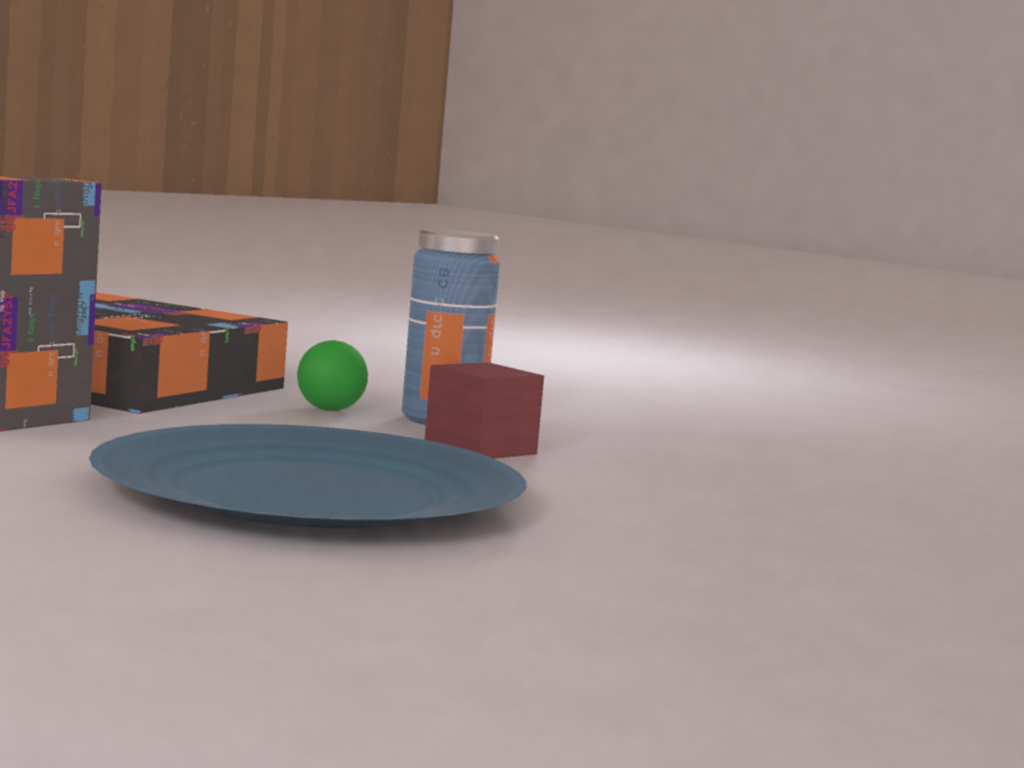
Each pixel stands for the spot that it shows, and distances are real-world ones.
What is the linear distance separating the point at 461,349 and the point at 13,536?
0.47 metres

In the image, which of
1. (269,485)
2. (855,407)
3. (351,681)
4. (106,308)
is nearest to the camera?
(351,681)

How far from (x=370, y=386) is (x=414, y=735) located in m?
0.83

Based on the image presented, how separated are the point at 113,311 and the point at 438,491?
443 mm

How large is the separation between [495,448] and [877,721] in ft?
1.69

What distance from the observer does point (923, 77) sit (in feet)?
13.31

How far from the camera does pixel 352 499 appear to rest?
0.97 meters

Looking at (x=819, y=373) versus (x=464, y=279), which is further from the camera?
(x=819, y=373)

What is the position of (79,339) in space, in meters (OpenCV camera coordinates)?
(-0.306, -0.032, 1.140)

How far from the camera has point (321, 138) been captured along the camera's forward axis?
4.79 m

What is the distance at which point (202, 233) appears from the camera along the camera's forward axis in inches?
119.93

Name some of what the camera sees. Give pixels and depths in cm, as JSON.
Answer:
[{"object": "jar", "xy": [449, 308], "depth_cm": 123.9}, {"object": "cube", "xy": [485, 408], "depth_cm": 113.9}]

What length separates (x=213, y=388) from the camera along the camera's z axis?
1.28 m

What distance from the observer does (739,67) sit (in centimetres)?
441.5

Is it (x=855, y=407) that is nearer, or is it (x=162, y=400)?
(x=162, y=400)

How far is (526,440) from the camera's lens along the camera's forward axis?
117.4 cm

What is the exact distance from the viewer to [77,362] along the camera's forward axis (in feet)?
3.75

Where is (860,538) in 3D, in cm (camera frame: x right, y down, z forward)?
(21.8, 9.7, 100.7)
